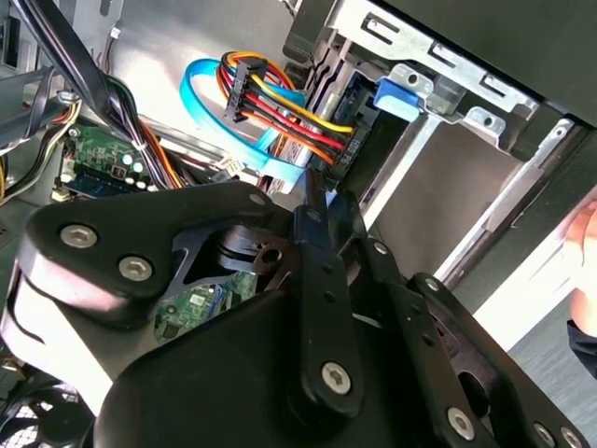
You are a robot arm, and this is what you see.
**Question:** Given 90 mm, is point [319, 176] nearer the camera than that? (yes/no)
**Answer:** no

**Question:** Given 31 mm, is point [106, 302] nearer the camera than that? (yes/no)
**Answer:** no

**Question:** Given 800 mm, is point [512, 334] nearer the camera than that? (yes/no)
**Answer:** yes

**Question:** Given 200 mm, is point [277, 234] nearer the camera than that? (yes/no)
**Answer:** yes

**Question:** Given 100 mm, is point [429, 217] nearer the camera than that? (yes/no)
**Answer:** no

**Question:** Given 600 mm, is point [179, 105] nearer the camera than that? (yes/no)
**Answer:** yes

